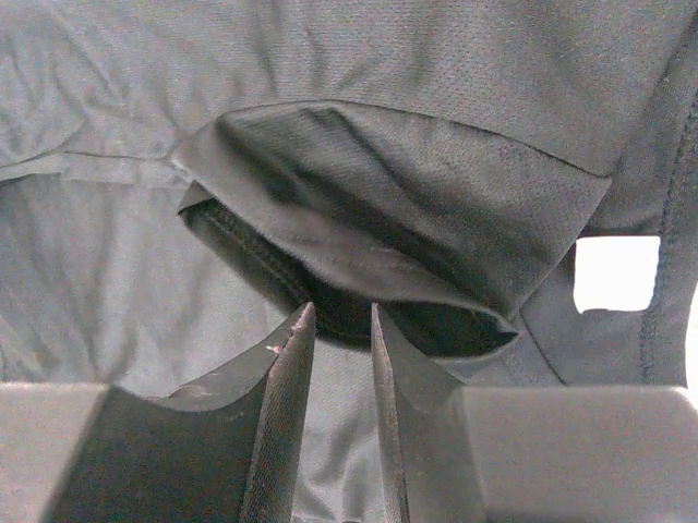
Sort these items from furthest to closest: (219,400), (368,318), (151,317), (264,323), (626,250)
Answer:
(151,317)
(264,323)
(368,318)
(626,250)
(219,400)

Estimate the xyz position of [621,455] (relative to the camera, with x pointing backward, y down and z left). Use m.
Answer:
(-0.031, 0.014, -0.019)

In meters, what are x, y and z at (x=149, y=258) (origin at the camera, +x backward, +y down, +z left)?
(-0.255, 0.000, 0.125)

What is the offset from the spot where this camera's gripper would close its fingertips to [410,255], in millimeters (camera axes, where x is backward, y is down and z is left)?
(-21, -20, -26)

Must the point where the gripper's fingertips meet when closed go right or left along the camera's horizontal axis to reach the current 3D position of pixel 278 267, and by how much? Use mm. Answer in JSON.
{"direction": "left", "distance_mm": 27}

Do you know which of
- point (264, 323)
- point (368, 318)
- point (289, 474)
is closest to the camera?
point (289, 474)

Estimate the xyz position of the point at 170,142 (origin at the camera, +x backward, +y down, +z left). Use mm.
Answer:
(-210, -57, 93)

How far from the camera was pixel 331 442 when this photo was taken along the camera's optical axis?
0.243 meters

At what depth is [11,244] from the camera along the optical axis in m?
0.330

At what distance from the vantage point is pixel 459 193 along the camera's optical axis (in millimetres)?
149

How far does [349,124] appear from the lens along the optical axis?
15.9 cm

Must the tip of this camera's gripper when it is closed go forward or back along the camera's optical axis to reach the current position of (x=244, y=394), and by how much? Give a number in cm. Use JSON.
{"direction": "back", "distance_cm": 7.7}

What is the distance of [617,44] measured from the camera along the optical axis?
0.119 m

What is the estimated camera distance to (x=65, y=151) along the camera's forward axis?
25.2cm

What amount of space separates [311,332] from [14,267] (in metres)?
0.331

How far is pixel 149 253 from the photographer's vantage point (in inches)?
9.95

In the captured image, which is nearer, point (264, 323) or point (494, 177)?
point (494, 177)

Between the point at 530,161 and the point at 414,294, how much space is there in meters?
0.059

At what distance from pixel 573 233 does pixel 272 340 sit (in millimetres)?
101

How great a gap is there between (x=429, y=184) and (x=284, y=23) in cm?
8.3

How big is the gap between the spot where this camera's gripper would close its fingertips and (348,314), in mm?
18

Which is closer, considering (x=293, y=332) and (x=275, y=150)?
(x=293, y=332)

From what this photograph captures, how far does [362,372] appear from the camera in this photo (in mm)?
210

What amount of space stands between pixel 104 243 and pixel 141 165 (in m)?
0.076

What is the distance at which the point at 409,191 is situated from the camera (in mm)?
160

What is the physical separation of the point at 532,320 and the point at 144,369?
27.1 cm

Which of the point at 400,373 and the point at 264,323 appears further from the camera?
the point at 264,323
